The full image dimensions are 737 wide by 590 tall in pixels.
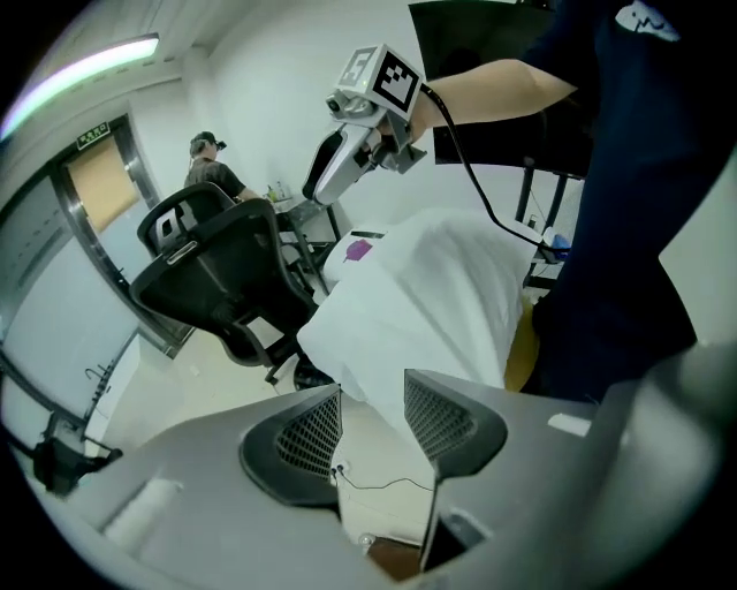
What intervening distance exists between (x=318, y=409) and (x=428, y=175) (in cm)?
131.4

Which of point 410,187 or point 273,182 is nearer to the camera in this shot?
point 410,187

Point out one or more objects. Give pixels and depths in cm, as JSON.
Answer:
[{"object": "round yellow bench", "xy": [524, 345], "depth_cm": 31.8}]

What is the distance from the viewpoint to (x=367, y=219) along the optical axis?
1.427m

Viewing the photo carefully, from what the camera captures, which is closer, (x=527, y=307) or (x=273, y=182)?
(x=527, y=307)

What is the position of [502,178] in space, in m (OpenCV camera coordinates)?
(0.831, -0.708, 0.825)

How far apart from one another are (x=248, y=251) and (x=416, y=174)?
1111 mm

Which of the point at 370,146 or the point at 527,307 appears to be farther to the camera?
the point at 527,307

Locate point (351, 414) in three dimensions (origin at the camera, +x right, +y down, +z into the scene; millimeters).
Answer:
(-108, 705, 857)

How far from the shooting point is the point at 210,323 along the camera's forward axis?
52.3 centimetres

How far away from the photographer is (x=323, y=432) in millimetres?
83

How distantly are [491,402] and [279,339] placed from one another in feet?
2.627

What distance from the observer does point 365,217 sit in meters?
1.415

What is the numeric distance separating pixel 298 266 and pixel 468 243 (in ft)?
2.844

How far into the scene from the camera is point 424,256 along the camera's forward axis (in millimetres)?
289

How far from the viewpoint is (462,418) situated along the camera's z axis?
6.4cm

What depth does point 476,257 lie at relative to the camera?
0.920ft

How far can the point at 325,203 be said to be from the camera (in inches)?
7.60
